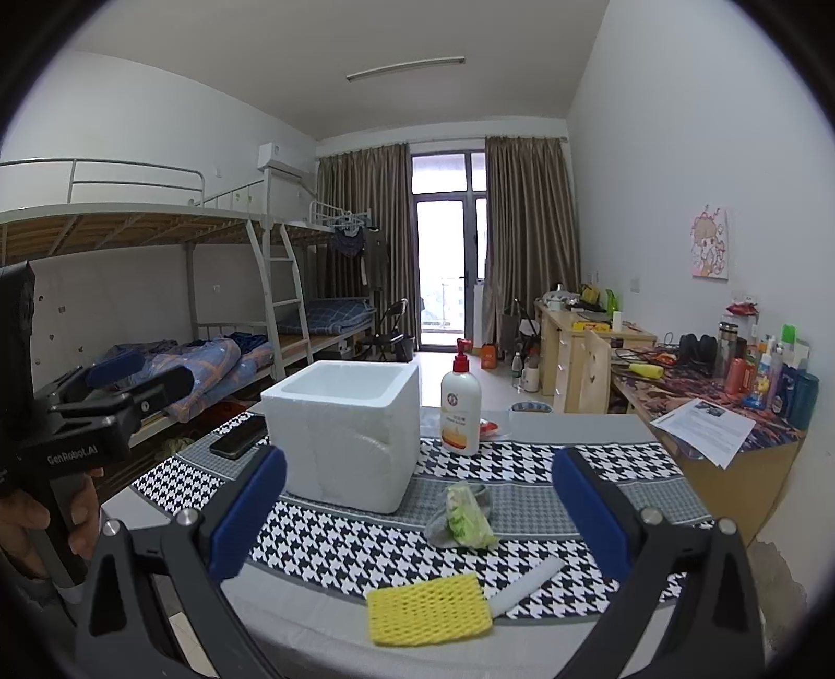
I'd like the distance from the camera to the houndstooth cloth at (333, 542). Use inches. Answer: 13.0 inches.
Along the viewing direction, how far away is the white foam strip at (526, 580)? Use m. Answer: 0.259 meters.
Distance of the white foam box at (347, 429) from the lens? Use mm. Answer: 357 millimeters.
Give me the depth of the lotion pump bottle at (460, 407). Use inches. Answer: 19.7 inches.
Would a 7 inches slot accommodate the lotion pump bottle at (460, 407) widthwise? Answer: Yes.
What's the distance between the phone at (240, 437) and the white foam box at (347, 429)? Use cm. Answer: 33.8 centimeters.
